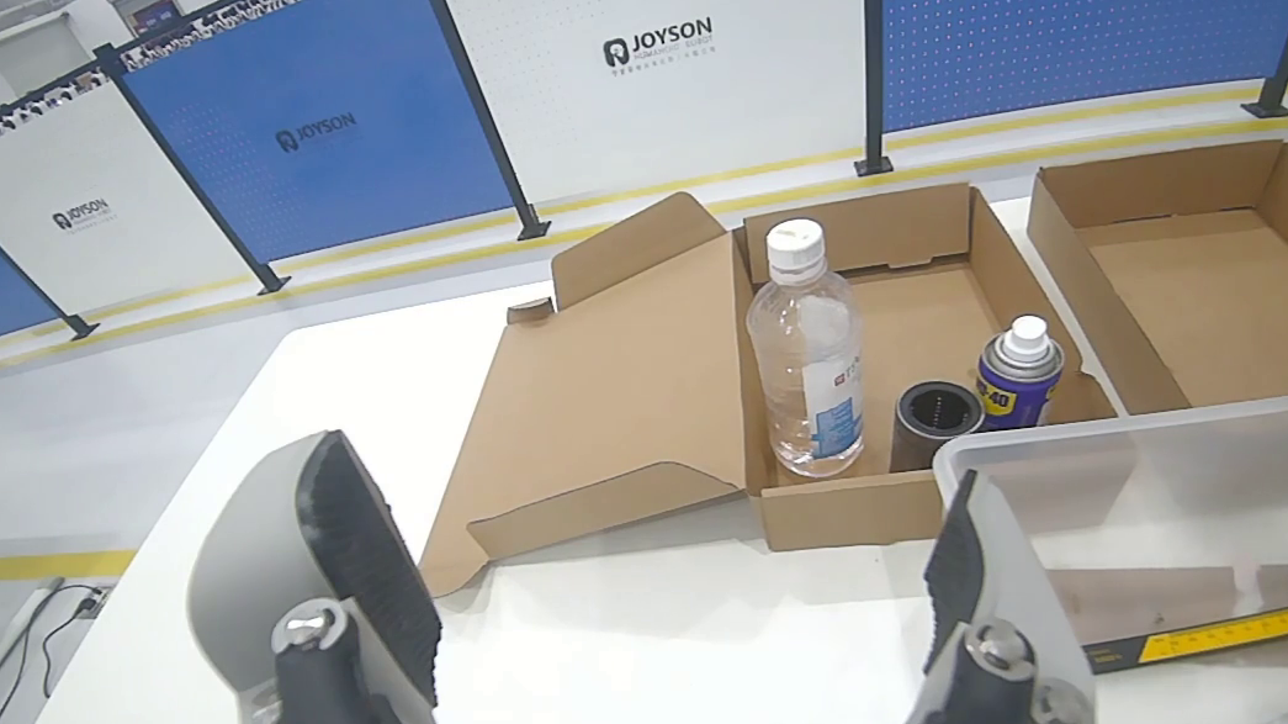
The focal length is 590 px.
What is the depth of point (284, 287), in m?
3.015
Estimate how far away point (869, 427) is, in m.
0.448
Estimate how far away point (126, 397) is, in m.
2.659
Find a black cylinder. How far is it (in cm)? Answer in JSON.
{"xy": [928, 426], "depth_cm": 37.3}
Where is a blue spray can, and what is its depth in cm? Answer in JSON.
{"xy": [1019, 374], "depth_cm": 33.1}
